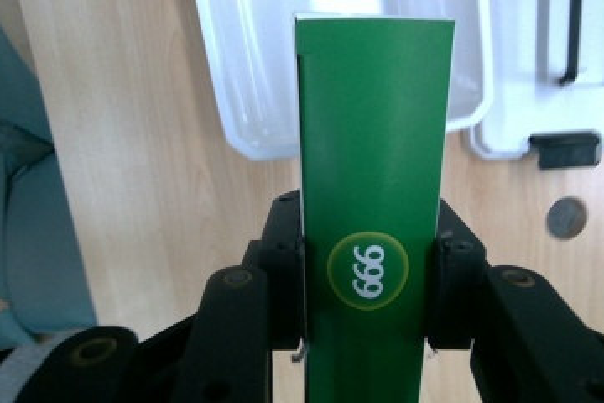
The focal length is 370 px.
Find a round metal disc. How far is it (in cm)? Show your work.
Pixel: (567, 220)
Opposite edges: (566, 197), (566, 239)
Size in pixels = 239 - 197 = 42 px
Physical size ≈ 4.8 cm
Depth = focal length × physical size / size in pixels = 370 × 4.8 / 42 = 42.3 cm
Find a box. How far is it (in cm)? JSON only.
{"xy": [371, 168], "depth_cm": 7.5}
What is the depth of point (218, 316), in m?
0.062
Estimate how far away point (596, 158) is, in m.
0.346
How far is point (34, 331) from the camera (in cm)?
47.6
